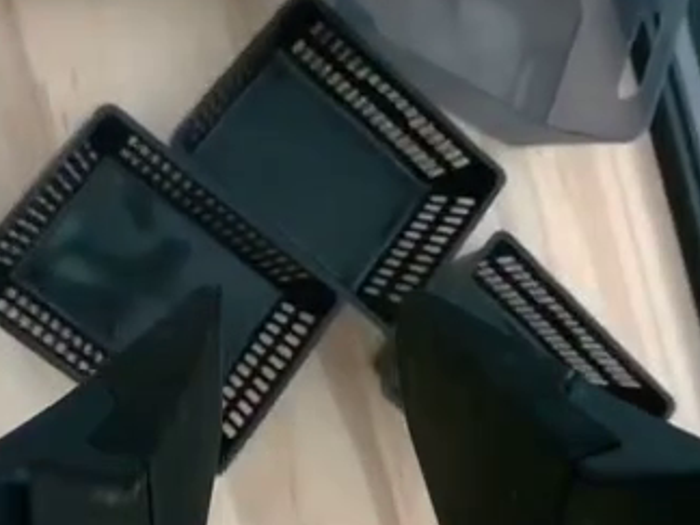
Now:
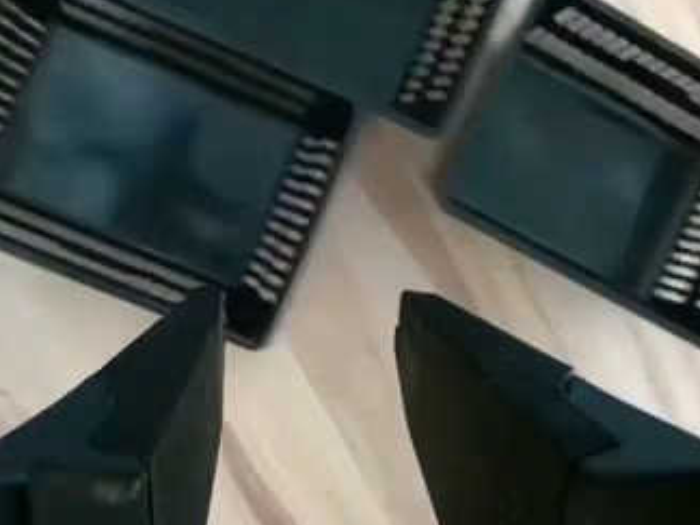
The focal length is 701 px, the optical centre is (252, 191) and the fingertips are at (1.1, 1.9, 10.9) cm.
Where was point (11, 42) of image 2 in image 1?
[74, 168]
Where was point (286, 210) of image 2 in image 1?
[257, 361]
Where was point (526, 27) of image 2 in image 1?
[476, 260]
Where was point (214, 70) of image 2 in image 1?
[228, 231]
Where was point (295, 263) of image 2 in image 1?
[257, 409]
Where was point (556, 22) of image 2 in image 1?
[497, 262]
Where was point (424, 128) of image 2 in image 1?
[379, 321]
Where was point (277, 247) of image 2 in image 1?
[244, 392]
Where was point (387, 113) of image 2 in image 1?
[353, 301]
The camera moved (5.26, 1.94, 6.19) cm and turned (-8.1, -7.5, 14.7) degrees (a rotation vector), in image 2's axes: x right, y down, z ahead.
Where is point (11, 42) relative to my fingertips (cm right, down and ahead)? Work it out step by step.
Match in image 1: (74, 168)
Lens distortion: small
With the camera's turn undone = (74, 168) rotated by (8.1, 7.5, -14.7) degrees = (154, 104)
Shift in x = 154 - 11 = 143 px
Pixels from centre = 154 - 252 = -98 px
Depth = (focal length × move right - pixels from centre × move ahead) / shift = (701 × 5.26 - (-98) × 6.19) / 143 = (3687.26 - (-606.62)) / 143 = 4293.88 / 143 = 30.0 cm
Right of the camera = (x - centre x) × depth / focal length = (11 - 252) × 30.0 / 701 = -10.3 cm
Down from the camera = (y - centre y) × depth / focal length = (42 - 191) × 30.0 / 701 = -6.4 cm
Offset = (right, down, depth) - fingertips = (-10.3, -6.4, 30.0) - (1.1, 1.9, 10.9) = (-11.4, -8.3, 19.1) cm
Would closing now pinch that exact spot? no
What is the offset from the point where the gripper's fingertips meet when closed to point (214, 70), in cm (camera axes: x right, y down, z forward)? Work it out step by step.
Match in image 1: (228, 231)
Lens distortion: small
With the camera's turn undone = (228, 231) rotated by (8.1, 7.5, -14.7) degrees = (317, 126)
Shift in x = 317 - 214 = 103 px
Pixels from centre = 317 - 252 = 65 px
Depth = (focal length × move right - pixels from centre × move ahead) / shift = (701 × 5.26 - 65 × 6.19) / 103 = (3687.26 - 402.35) / 103 = 3284.91 / 103 = 31.9 cm
Right of the camera = (x - centre x) × depth / focal length = (214 - 252) × 31.9 / 701 = -1.7 cm
Down from the camera = (y - centre y) × depth / focal length = (70 - 191) × 31.9 / 701 = -5.5 cm
Offset = (right, down, depth) - fingertips = (-1.7, -5.5, 31.9) - (1.1, 1.9, 10.9) = (-2.8, -7.4, 21.0) cm
Would closing now pinch that exact spot? no
